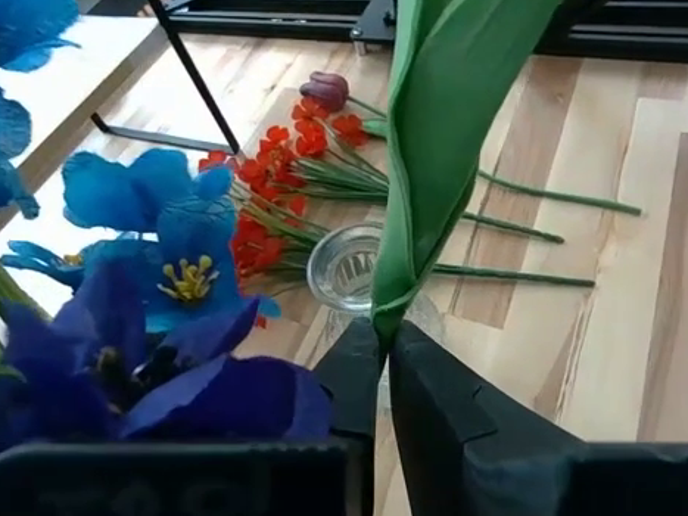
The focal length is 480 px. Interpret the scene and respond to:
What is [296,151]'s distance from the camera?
451 millimetres

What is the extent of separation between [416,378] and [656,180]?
1.240 feet

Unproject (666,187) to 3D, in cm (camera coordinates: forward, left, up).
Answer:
(36.1, -24.6, 5.3)

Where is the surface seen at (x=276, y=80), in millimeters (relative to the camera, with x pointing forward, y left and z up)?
(550, 78, 204)

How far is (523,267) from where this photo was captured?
350 mm

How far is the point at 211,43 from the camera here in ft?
2.056

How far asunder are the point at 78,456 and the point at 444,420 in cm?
4.5

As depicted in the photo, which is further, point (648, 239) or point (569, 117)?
point (569, 117)

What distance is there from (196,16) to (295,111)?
277mm

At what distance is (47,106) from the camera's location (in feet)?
1.116

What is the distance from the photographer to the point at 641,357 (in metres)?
0.298

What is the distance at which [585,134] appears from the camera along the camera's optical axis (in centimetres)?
40.7

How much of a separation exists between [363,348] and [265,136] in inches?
17.44

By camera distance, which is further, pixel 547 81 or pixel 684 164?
pixel 547 81

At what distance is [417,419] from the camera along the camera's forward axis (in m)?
0.076

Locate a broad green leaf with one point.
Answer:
(436,155)

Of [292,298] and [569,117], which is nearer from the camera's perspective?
[292,298]

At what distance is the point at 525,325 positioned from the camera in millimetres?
326
